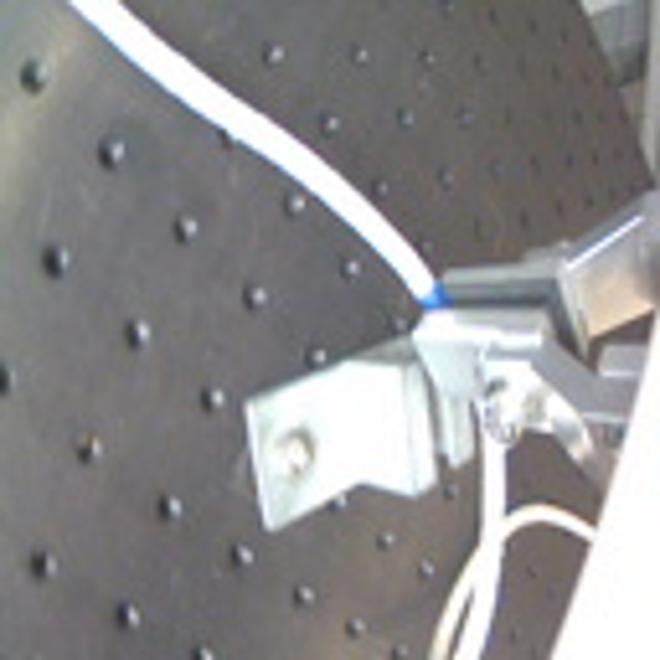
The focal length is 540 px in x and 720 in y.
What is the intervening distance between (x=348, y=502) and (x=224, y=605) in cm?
4.7

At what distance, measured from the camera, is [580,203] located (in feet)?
0.863

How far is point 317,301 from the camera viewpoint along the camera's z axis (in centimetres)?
16.2

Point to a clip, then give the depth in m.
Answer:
(348, 440), 0.164 m

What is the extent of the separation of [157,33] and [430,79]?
10.6cm

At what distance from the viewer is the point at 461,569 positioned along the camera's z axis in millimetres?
203

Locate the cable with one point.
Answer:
(260,152)

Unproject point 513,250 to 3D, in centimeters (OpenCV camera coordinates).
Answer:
(8.1, -2.5, 22.4)

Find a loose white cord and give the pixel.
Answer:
[487,574]

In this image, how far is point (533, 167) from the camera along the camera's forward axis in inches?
9.45

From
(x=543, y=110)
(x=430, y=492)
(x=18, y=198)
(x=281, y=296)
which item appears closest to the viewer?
(x=18, y=198)

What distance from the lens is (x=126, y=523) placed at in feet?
0.416

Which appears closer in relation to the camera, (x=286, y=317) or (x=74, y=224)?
(x=74, y=224)

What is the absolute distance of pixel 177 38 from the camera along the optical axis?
5.34 inches

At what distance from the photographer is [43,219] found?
11.6cm

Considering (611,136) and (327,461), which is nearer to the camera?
(327,461)

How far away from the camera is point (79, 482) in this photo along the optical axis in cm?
12.0

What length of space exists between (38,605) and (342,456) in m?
0.092

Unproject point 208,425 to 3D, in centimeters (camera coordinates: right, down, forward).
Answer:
(-3.1, 1.9, 14.1)

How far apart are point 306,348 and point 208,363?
0.032m
